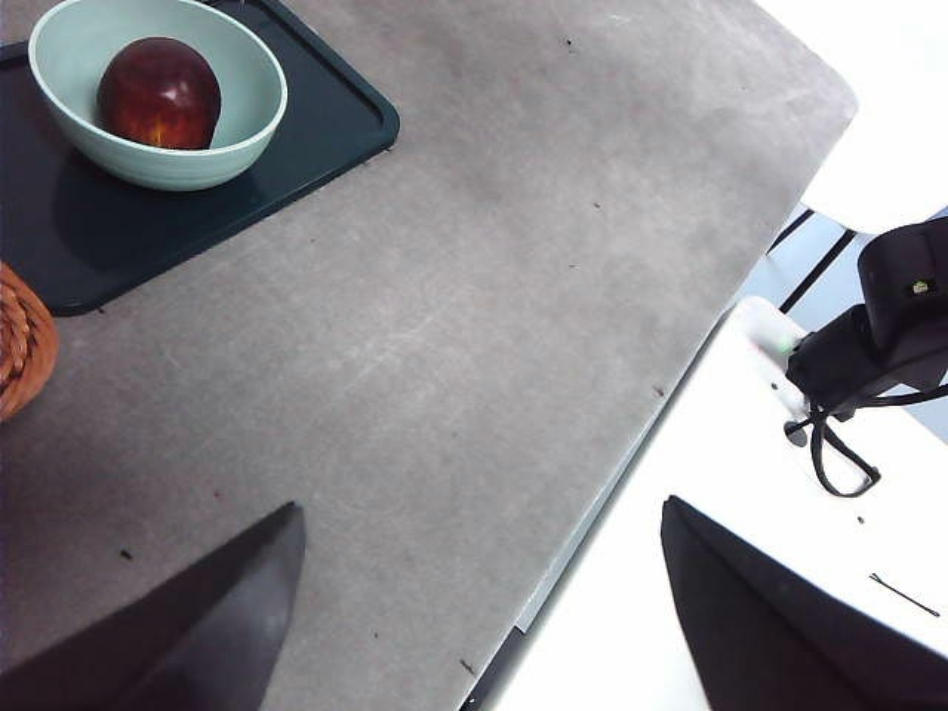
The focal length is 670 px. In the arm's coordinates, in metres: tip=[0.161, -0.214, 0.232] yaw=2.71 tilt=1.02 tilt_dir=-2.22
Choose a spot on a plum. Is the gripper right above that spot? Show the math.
Plum: at (160, 94)
Where the gripper would land: (323, 703)
Error right in the image ≈ -0.128 m
Error up in the image ≈ 0.260 m
Image right, in the arm's axes = (cos(yaw), sin(yaw)) = (cos(2.71), sin(2.71)) = (-0.908, 0.418)
Image up, in the arm's axes = (-sin(yaw), cos(yaw)) = (-0.418, -0.908)
Move = error right × image right + error up × image up = -0.128 × (-0.908, 0.418) + 0.260 × (-0.418, -0.908) = (0.008, -0.290) m
Target = tip + move = (0.161, -0.214) + (0.008, -0.290) = (0.169, -0.504) m
Distance to move = √(0.008² + (-0.290)²) = 0.290 m
Lined up (within 0.02 m)? 0.290 ≥ 0.02, so no
